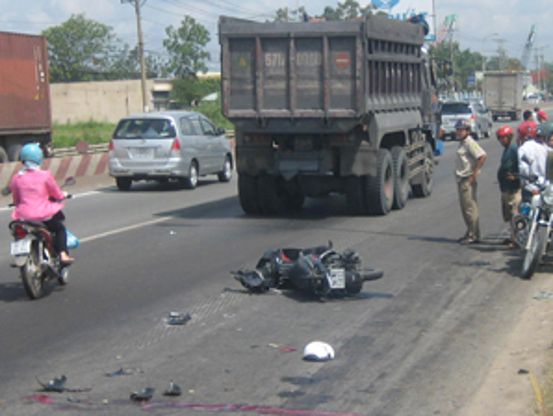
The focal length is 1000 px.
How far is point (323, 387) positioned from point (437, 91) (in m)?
15.5

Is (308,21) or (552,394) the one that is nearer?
(552,394)

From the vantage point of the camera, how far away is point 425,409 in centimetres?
637

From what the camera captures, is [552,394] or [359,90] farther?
[359,90]

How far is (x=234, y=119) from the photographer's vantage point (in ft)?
53.3

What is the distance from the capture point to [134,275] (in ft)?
38.1

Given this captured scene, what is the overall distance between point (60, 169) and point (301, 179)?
9.57 m

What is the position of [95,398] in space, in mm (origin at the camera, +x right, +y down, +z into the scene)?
(-1201, 1268, 6718)

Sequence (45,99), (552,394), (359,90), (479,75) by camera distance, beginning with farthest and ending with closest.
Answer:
(479,75) → (45,99) → (359,90) → (552,394)

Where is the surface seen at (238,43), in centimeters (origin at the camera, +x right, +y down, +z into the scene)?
(-60, -264, 1610)

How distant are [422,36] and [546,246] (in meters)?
8.97

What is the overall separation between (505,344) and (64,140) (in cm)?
4560

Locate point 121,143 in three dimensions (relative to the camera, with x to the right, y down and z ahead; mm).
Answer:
(-3564, -1477, 23336)

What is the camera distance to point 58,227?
35.6ft

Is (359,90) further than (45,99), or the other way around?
(45,99)

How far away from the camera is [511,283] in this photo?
36.1 ft

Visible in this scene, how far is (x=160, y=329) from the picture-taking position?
8775mm

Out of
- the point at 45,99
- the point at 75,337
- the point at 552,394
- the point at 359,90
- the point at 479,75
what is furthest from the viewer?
the point at 479,75

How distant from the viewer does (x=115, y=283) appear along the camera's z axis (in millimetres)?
11172

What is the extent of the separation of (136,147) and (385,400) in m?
17.3

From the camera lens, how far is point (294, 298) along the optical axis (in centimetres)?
1017

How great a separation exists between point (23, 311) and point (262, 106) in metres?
7.11

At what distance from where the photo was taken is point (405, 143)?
18.7m
